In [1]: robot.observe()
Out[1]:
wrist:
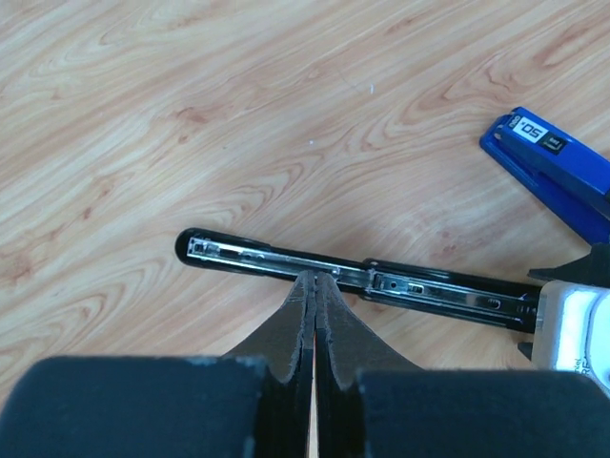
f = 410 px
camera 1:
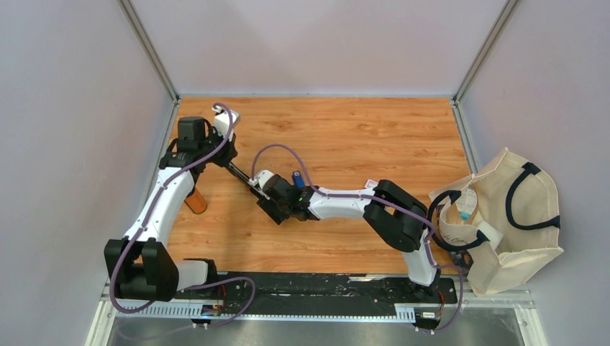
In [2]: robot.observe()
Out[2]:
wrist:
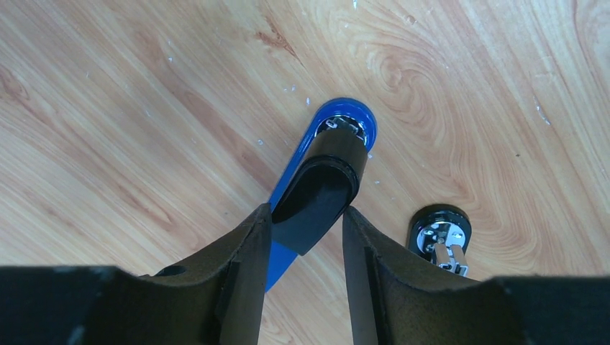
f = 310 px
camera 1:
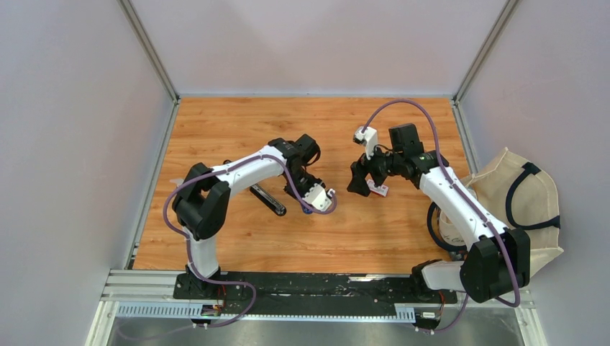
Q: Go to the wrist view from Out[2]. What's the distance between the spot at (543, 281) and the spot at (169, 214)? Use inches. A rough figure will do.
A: 9 inches
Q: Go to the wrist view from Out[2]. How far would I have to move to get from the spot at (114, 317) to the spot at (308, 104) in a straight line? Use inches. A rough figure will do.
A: ~6 inches
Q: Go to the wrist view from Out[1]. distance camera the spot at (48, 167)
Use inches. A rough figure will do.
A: The camera is 13 inches from the spot at (48, 167).
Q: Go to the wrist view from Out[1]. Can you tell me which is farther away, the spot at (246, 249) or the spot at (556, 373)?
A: My answer is the spot at (246, 249).
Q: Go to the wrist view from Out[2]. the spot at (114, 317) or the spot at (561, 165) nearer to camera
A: That's the spot at (114, 317).
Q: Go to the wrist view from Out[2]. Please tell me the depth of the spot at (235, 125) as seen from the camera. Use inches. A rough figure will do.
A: It's 7 inches away.
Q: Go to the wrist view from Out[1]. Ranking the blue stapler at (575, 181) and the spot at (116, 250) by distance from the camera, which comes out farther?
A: That's the spot at (116, 250).
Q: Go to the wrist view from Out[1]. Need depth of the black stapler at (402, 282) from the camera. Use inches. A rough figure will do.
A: That's 11 inches.
